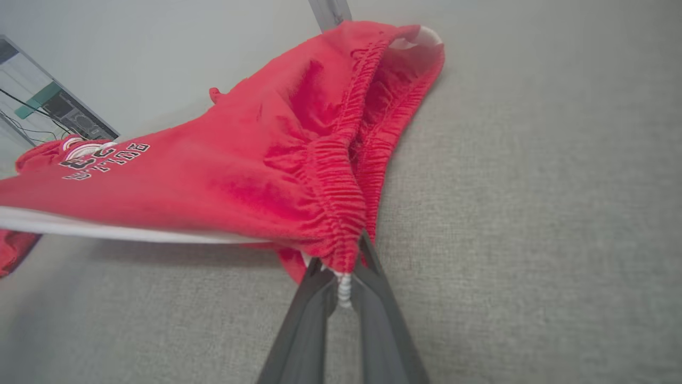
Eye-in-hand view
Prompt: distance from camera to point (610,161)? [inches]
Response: 4.6 in.

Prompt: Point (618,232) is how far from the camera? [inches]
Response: 3.9 in.

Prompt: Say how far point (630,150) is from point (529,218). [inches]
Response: 2.4 in.

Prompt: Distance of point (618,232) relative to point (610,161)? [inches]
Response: 1.6 in.

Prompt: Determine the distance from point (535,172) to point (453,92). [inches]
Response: 3.7 in.

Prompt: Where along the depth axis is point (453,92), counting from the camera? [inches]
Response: 7.6 in.

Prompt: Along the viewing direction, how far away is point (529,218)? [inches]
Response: 4.5 in.

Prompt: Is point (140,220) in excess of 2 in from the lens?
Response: Yes.

